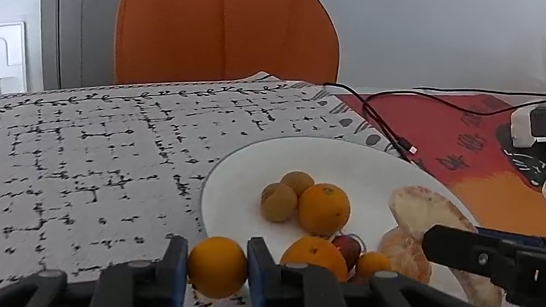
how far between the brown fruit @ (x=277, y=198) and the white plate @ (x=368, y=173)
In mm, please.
approx. 94 mm
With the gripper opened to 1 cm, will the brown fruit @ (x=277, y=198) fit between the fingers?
no
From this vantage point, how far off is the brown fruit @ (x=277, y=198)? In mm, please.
approx. 282 mm
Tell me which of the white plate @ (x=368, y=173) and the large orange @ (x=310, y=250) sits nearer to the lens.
the large orange
